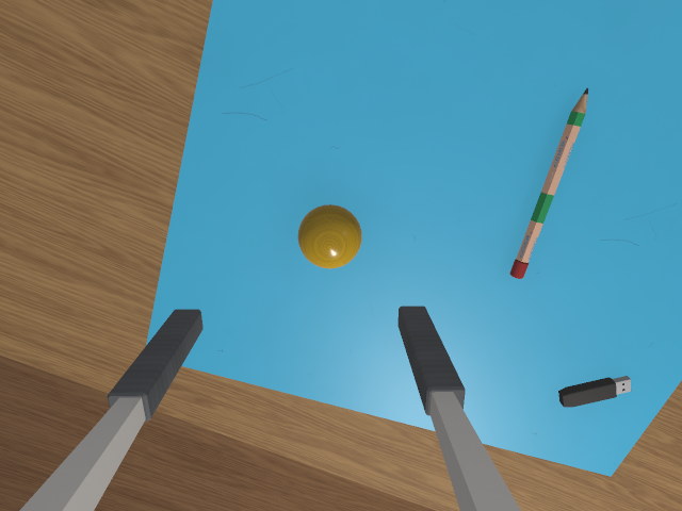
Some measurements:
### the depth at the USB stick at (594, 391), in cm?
31.8 cm, roughly.

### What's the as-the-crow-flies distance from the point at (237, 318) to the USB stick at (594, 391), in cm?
Around 27.5 cm, point to point.

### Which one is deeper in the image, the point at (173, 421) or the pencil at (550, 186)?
The point at (173, 421) is the farther one.

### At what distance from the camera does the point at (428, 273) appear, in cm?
About 29.1 cm from the camera.

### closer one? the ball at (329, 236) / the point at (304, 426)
The ball at (329, 236) is nearer the lens.

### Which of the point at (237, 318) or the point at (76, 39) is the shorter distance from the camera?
The point at (76, 39) is nearer.

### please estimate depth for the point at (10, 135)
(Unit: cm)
25.7 cm from the camera.

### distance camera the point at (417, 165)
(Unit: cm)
26.5 cm or so.

